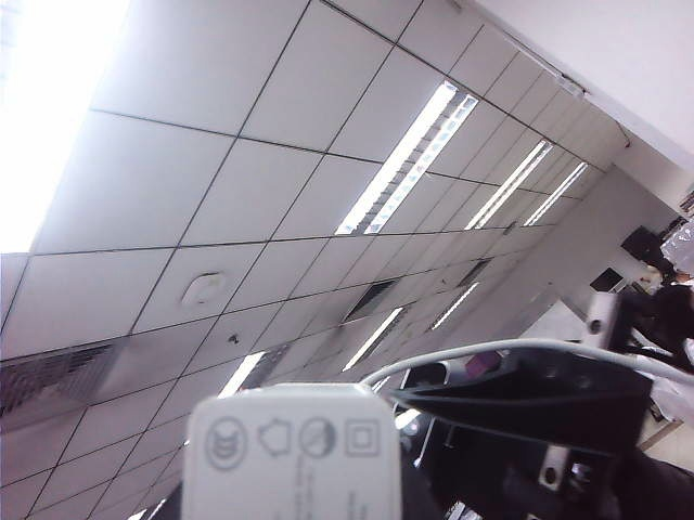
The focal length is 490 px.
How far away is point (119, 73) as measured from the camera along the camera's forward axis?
144.1cm

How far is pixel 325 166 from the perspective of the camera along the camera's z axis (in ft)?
8.180

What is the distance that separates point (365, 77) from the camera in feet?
7.212

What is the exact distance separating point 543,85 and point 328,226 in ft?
6.314

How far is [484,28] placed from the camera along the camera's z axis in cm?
254.3

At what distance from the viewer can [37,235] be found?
165.5 cm

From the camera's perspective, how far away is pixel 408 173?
317.7 cm

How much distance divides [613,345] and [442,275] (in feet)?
17.490

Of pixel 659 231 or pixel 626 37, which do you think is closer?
pixel 626 37

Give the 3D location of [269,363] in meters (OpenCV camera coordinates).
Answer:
(-0.684, 0.855, 4.009)

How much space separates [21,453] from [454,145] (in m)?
3.092

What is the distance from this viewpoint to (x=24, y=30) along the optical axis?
3.927ft

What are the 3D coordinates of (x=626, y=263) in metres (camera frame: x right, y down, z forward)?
(2.838, 0.056, 5.160)

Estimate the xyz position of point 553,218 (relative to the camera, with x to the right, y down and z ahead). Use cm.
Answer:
(230.3, -46.3, 569.5)

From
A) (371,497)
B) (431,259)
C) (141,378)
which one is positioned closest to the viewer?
(371,497)

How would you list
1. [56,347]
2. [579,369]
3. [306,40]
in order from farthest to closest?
[56,347] → [306,40] → [579,369]

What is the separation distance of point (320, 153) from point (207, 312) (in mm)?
1116

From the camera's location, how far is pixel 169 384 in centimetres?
311.2

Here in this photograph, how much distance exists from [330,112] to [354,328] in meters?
2.928

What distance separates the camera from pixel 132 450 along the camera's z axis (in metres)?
3.466

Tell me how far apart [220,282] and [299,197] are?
0.622m

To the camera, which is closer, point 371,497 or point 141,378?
point 371,497
